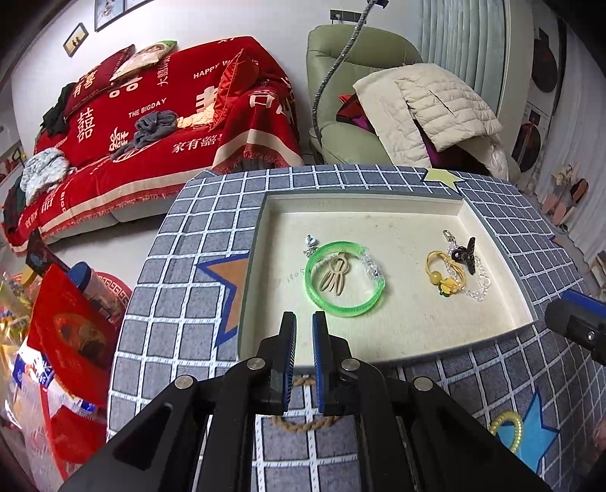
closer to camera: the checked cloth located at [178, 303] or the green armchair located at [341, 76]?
The checked cloth, I think.
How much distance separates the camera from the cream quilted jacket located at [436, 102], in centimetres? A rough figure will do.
The depth is 49 centimetres.
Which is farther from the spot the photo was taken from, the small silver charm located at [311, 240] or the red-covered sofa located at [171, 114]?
Probably the red-covered sofa.
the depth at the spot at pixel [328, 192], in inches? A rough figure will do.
Approximately 11 inches.
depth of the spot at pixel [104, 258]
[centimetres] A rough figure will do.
Close to 99 centimetres.
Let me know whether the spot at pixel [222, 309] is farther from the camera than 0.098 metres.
yes
